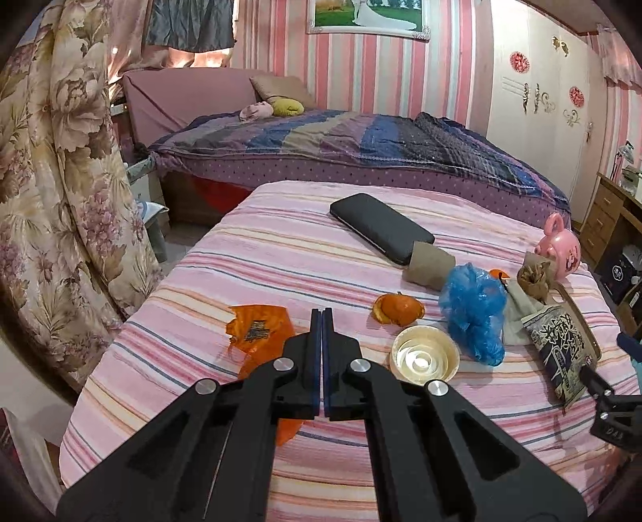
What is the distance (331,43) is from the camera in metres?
1.988

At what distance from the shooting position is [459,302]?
0.190m

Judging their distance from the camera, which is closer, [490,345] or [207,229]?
[490,345]

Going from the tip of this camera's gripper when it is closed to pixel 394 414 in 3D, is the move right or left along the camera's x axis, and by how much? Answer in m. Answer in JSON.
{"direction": "right", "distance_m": 0.020}

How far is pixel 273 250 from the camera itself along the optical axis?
307mm

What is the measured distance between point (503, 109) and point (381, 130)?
1517mm

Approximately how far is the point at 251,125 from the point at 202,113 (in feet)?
1.978

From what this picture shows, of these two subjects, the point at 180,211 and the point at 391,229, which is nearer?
the point at 391,229

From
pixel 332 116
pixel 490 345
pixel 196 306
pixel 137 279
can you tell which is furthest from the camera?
pixel 332 116

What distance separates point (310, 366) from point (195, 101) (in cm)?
190.3

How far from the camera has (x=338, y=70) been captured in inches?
85.67

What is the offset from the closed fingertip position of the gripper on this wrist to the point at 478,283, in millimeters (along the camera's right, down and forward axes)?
(131, -11, 45)

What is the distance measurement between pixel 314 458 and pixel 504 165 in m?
1.132

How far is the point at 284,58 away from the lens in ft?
7.234

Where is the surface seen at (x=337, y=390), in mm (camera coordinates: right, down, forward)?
(5, 44, 73)

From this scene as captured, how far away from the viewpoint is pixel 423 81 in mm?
1990

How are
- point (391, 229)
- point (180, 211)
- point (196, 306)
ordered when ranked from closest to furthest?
point (196, 306) < point (391, 229) < point (180, 211)

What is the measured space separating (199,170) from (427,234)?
106.5cm

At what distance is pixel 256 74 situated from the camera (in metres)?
2.010

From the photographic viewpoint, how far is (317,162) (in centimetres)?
85.9

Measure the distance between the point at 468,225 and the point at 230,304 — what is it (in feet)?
1.220

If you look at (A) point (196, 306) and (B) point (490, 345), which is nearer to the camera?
(B) point (490, 345)

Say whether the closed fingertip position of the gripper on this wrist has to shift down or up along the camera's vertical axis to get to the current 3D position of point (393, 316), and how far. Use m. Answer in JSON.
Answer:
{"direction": "down", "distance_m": 0.022}

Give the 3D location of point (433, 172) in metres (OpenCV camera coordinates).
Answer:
(0.391, -0.286, 0.764)

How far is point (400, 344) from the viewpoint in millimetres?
197

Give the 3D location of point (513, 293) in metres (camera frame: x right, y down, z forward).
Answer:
(0.218, 0.043, 0.217)

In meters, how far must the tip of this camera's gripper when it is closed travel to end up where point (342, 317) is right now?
0.106
